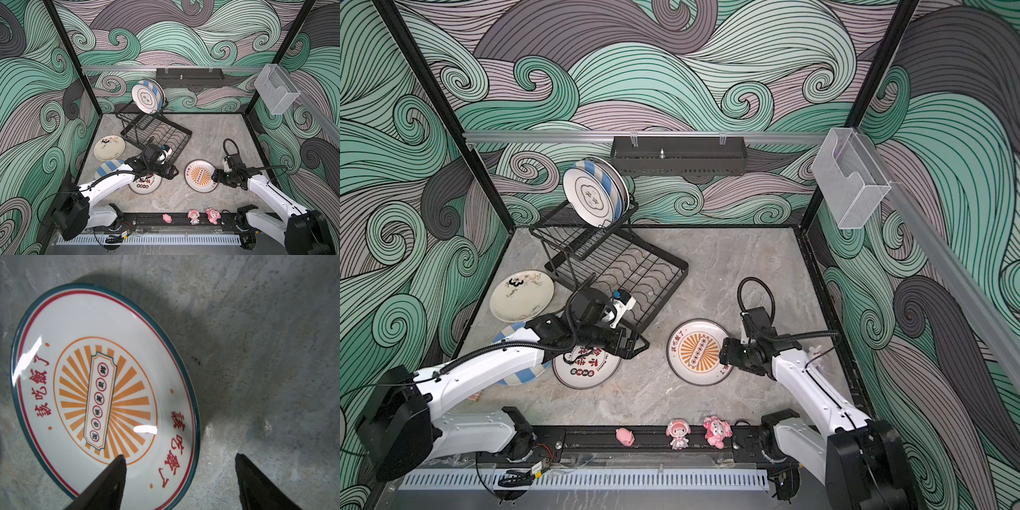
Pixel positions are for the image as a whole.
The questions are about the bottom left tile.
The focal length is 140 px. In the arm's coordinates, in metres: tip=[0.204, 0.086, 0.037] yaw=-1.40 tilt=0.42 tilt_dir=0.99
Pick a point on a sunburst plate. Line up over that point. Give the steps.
Sunburst plate: at (102, 398)
Spot straight below the gripper: (184, 447)
Offset right in the picture ≈ -0.088 m
Offset up in the picture ≈ 0.024 m
Picture right, in the arm's axes = (cos(yaw), sin(yaw)) = (cos(-1.40), sin(-1.40)) = (0.170, -0.985)
Picture up, in the arm's axes = (-sin(yaw), cos(yaw)) = (0.985, 0.170)
Move = offset right · picture right + offset up · picture up = -0.088 · (0.170, -0.985) + 0.024 · (0.985, 0.170) = (0.009, 0.091) m
New position = tip + move = (0.204, 0.086) + (0.009, 0.091) = (0.213, 0.177) m
Length of the move = √(0.009² + 0.091²) = 0.091 m
Lined up before the move (within 0.02 m)? 0.091 ≥ 0.02, so no
